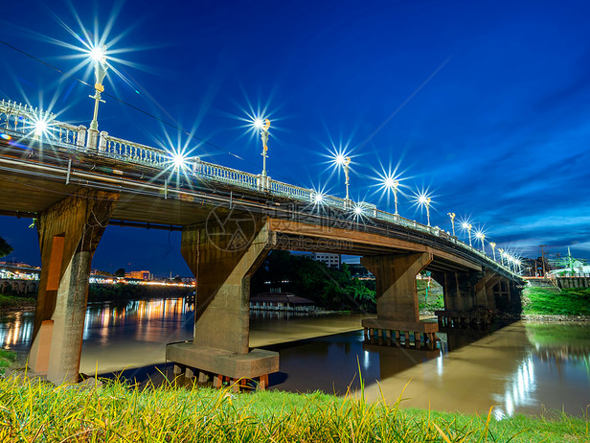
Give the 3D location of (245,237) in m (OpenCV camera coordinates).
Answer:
(-2.73, 0.89, 18.63)

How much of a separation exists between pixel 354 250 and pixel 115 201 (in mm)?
21036

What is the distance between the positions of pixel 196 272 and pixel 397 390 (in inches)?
521

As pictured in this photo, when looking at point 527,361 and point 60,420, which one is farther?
point 527,361

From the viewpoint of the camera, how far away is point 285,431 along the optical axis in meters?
3.86

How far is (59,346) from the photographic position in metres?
12.2

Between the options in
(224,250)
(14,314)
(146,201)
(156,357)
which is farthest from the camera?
(14,314)

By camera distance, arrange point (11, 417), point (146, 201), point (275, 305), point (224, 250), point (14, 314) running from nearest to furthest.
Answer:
point (11, 417) < point (146, 201) < point (224, 250) < point (14, 314) < point (275, 305)

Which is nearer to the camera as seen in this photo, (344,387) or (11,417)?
(11,417)

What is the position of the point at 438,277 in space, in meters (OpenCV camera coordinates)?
(22.53, 8.96, 55.19)

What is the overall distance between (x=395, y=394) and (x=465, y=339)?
23944 millimetres

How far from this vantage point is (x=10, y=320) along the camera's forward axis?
42882 mm

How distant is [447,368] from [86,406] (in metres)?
26.3

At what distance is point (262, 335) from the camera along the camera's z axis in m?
39.4

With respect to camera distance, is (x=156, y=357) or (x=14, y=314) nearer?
(x=156, y=357)

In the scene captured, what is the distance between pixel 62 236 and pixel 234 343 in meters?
9.49

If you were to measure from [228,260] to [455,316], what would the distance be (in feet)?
127

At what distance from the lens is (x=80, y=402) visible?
163 inches

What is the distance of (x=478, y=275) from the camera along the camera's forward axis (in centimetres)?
5324

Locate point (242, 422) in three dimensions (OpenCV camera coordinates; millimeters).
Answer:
(-586, 2234, 3747)

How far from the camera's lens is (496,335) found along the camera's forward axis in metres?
41.8

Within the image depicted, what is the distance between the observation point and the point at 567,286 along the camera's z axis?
59.7 meters

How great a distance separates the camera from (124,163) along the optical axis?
1272 cm
